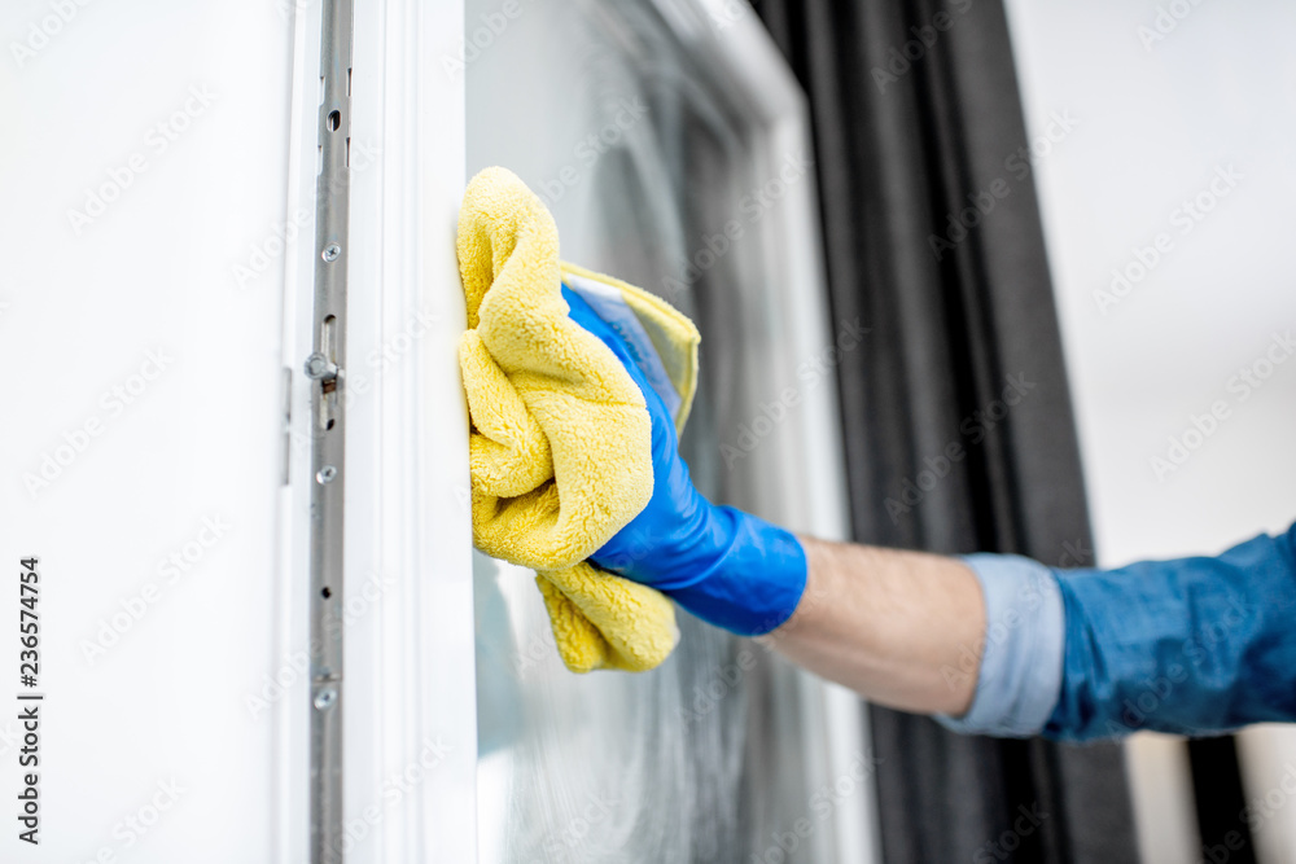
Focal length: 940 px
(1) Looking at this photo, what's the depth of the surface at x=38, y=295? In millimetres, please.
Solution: 342 millimetres
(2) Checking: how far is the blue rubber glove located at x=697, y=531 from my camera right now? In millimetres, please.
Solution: 498 millimetres
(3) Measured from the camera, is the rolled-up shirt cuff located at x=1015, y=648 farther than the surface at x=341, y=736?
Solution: Yes
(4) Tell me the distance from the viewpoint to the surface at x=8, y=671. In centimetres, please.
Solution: 32.1 centimetres
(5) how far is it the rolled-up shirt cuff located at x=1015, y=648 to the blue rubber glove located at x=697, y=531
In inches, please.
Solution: 11.3 inches
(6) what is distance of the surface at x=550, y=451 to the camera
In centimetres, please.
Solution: 41.1 centimetres
